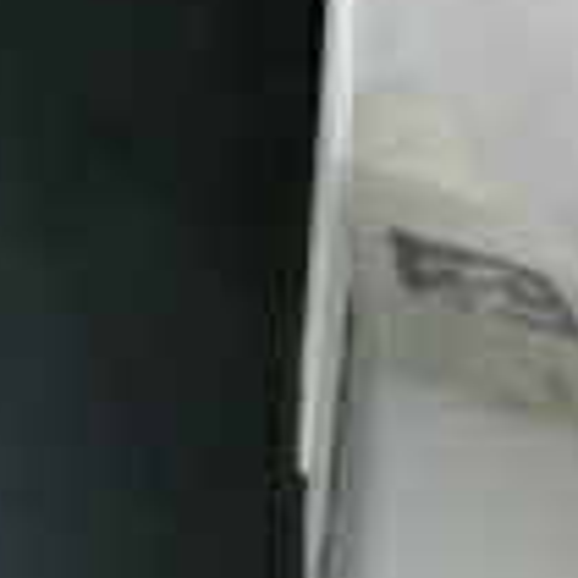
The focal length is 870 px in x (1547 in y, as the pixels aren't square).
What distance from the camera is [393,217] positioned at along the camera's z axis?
105 millimetres

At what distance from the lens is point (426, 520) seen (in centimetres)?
6.4

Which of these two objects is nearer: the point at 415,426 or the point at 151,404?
the point at 415,426

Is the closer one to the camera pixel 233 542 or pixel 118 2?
pixel 118 2

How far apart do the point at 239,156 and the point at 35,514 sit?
0.059m

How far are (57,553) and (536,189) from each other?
0.104 meters

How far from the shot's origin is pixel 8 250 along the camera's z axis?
0.168 m

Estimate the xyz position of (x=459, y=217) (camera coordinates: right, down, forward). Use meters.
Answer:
(0.023, -0.005, 0.114)

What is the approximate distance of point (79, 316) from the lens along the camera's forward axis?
17.1cm

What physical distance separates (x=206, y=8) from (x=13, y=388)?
5.7cm

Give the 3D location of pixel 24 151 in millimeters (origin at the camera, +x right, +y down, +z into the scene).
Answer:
(-48, -14, 164)

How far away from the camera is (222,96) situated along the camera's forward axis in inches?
6.35

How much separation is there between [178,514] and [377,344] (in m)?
0.118

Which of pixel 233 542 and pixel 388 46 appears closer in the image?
pixel 388 46

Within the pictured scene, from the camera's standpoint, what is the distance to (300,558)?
0.180 meters

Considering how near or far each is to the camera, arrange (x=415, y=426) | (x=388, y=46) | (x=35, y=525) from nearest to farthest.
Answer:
1. (x=415, y=426)
2. (x=388, y=46)
3. (x=35, y=525)

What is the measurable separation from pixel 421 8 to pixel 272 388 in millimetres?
51

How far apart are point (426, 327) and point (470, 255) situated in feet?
0.088

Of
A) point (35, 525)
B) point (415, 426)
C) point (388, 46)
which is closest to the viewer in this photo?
point (415, 426)

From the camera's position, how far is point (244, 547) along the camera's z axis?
18.1 centimetres

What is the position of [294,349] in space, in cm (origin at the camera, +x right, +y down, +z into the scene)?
(0.1, 0.7, 17.2)

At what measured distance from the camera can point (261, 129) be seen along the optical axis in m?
0.162

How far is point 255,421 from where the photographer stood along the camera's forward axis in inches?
6.88
